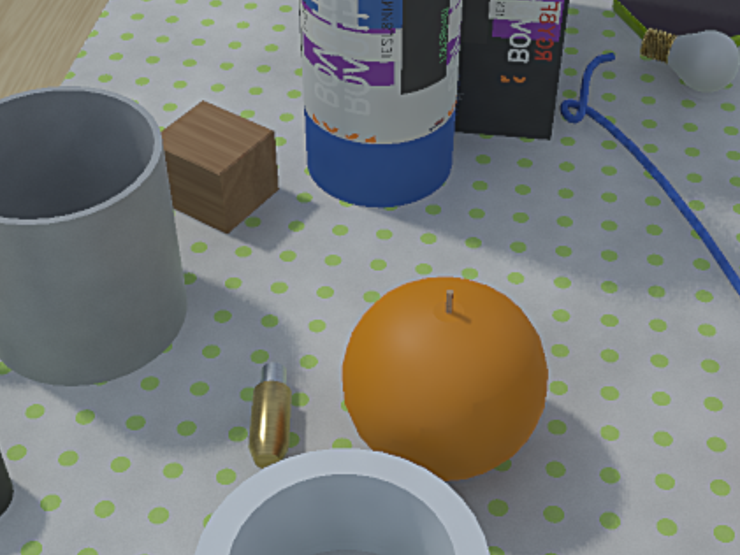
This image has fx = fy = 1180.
What is the Euclidean distance between pixel (377, 533) and the bulb @ (695, 57)? Answer in a sentence. It's about 34.4 centimeters.
How much further from the camera does pixel (547, 243) appear to be than pixel (394, 462)? Tell me briefly. Estimated 15.4 centimeters.
Out of pixel (287, 65) and pixel (443, 88), which one is the farther away? Answer in a sentence. It's pixel (287, 65).
Please report the distance between the lens and the bulb @ (695, 57). Answer in a sentence. The bulb @ (695, 57) sits about 64.1 centimeters away.
Is pixel (266, 473) more than 20 centimeters from where the picture was taken? (yes/no) yes
